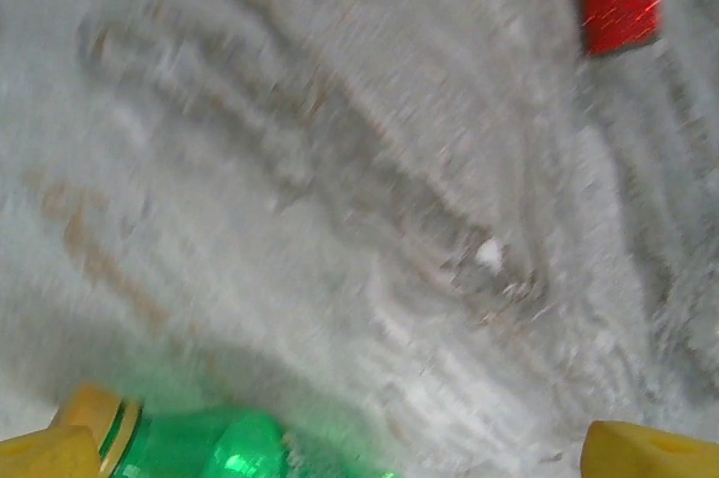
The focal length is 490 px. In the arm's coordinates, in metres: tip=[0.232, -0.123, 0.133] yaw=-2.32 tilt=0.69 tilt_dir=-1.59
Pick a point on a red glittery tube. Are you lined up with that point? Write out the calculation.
Red glittery tube: at (622, 12)
Spot straight below the gripper: (182, 354)
Gap right in the image ≈ 0.252 m
Gap up in the image ≈ 0.188 m
Image right, in the arm's axes = (cos(yaw), sin(yaw)) = (cos(-2.32), sin(-2.32)) = (-0.681, -0.732)
Image up, in the arm's axes = (-sin(yaw), cos(yaw)) = (0.732, -0.681)
Move = gap right * image right + gap up * image up = 0.252 * (-0.681, -0.732) + 0.188 * (0.732, -0.681) = (-0.034, -0.312) m
Target = tip + move = (0.232, -0.123) + (-0.034, -0.312) = (0.198, -0.435) m
Length of the move = sqrt((-0.034)^2 + (-0.312)^2) = 0.314 m
Lined up (within 0.02 m)? 0.314 >= 0.02, so no
